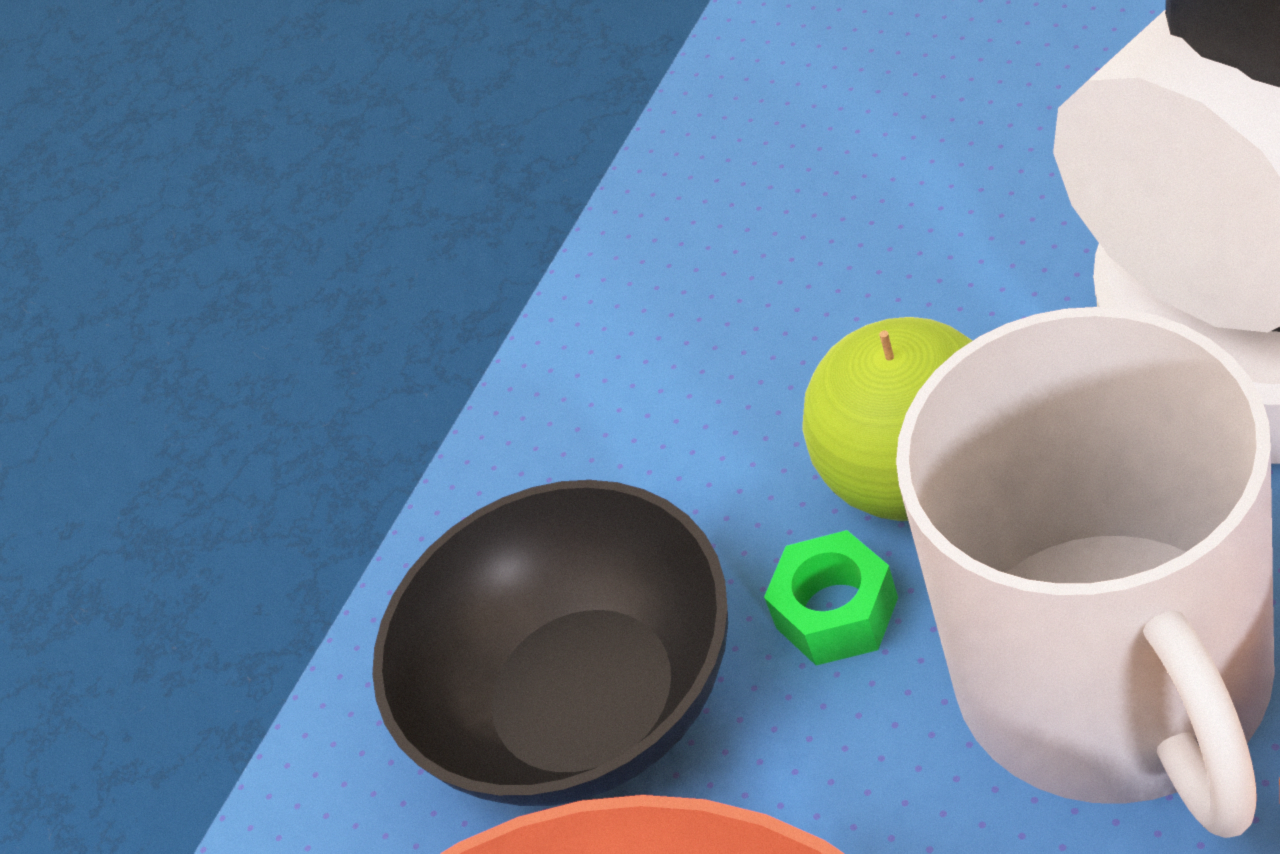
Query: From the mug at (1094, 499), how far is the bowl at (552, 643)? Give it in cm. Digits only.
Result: 16.6
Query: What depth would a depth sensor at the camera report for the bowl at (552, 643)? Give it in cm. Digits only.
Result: 55.4
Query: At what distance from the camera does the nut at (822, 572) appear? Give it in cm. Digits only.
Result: 53.9
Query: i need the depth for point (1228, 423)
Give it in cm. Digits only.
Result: 44.9
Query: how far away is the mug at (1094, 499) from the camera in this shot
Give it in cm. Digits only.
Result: 51.2
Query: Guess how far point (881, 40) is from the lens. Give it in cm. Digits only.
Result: 69.6
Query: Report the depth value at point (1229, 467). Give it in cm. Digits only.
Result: 46.2
